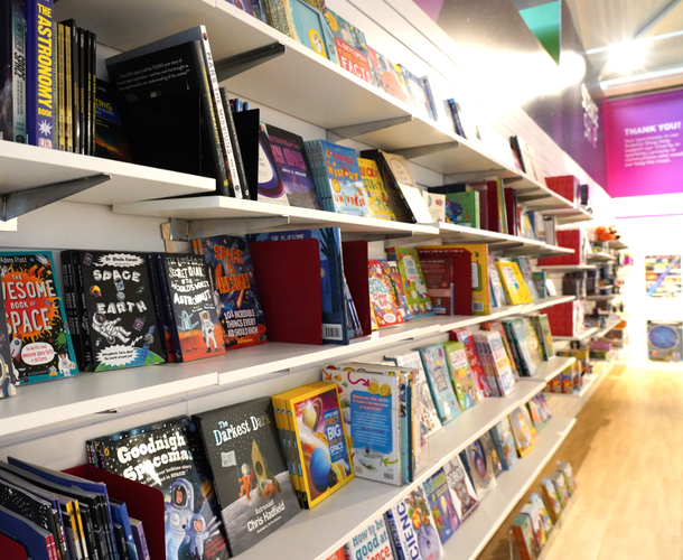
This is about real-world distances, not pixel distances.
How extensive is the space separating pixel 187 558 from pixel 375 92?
1.27m

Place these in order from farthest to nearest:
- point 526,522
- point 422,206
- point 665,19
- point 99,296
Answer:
point 665,19
point 526,522
point 422,206
point 99,296

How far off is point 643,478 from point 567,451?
0.70 m

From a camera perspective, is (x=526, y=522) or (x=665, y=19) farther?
(x=665, y=19)

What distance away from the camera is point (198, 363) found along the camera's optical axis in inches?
43.8

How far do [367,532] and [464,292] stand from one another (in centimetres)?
109

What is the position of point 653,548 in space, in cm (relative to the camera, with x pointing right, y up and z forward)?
(177, -152, 295)

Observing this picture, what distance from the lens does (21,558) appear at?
0.76 metres

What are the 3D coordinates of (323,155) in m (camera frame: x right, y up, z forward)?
(-0.06, 0.38, 1.60)

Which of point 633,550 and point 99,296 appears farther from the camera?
point 633,550

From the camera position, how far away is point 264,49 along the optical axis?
1.18 meters

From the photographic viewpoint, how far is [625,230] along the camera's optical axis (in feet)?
27.9

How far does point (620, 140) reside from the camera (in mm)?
8164

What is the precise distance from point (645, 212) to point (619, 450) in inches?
200

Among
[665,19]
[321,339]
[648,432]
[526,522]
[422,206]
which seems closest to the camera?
[321,339]

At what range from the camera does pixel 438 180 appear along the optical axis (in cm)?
282

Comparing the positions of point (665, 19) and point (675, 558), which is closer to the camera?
point (675, 558)

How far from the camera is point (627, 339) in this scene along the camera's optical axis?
8750 mm

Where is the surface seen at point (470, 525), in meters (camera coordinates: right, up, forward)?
(0.54, -1.03, 2.17)

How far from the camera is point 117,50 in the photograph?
119 cm

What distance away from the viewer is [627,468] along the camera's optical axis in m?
4.16

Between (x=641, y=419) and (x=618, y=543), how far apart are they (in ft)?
9.80

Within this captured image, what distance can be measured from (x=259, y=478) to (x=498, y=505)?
145 centimetres
